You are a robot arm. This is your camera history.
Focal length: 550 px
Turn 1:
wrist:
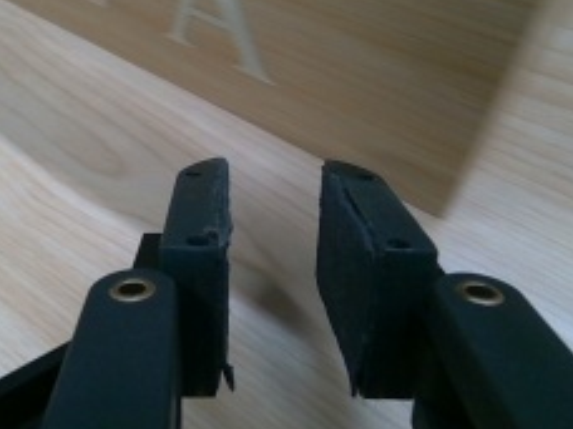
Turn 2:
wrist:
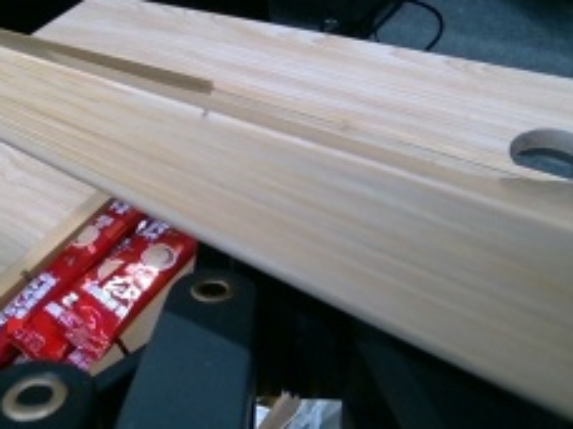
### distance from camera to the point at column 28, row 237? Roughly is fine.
0.38 metres.

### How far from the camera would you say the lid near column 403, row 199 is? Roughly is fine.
0.06 metres.

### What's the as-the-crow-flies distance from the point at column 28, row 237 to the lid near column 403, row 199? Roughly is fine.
0.38 metres.

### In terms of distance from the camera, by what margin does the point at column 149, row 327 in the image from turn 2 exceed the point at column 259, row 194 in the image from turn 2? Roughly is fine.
0.17 metres.

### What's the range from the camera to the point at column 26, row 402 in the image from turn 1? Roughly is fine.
0.06 metres.

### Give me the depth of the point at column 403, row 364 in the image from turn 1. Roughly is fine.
0.08 metres.

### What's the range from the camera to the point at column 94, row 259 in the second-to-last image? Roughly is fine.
0.13 metres.

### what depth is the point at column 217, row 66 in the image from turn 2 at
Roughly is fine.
0.49 metres.

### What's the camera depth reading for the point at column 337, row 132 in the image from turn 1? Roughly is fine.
0.13 metres.

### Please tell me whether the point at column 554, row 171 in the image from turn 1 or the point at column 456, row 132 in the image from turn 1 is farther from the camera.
The point at column 554, row 171 in the image from turn 1.

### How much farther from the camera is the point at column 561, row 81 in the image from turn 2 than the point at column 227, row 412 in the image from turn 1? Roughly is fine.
0.31 metres.

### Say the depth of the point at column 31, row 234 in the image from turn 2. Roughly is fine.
0.38 metres.

